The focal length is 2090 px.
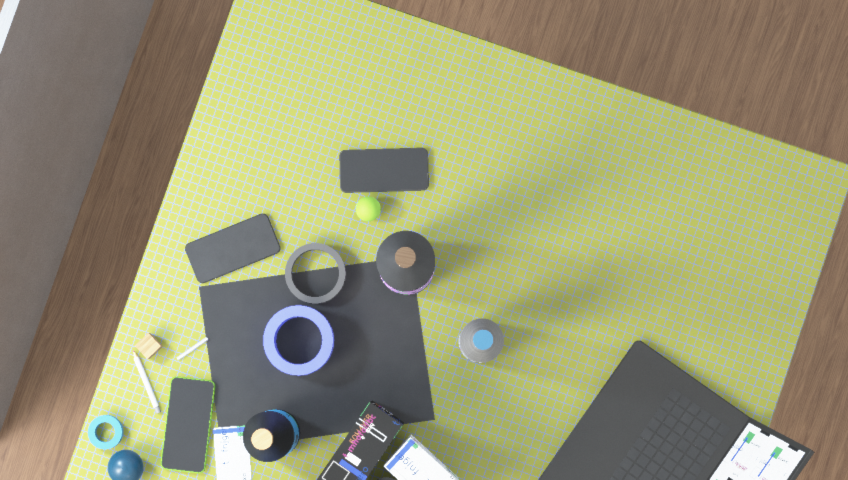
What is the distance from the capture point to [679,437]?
3.317 m

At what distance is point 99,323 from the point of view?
4.126m

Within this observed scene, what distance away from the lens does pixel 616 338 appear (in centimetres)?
333.9

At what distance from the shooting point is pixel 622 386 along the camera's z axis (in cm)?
332.3

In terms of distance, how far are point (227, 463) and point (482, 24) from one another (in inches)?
48.20

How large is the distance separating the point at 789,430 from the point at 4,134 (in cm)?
168.8

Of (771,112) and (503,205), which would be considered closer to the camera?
(503,205)

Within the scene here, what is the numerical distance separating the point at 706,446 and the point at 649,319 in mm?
220

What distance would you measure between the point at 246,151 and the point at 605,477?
773mm

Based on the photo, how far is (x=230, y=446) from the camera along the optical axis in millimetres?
3327

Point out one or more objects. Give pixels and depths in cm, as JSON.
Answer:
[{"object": "ball", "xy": [125, 466], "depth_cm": 327.0}, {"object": "phone", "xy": [384, 170], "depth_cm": 334.8}]

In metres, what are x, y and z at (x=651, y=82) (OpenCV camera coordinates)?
(0.451, -0.313, 4.156)

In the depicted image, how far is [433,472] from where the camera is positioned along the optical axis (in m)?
3.167

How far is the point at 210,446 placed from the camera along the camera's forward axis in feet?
10.920

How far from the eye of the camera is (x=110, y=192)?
414.2cm

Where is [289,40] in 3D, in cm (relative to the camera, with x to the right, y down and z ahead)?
(-21.6, -32.1, 336.9)

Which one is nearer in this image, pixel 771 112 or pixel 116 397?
pixel 116 397

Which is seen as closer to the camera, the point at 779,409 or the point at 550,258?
the point at 550,258
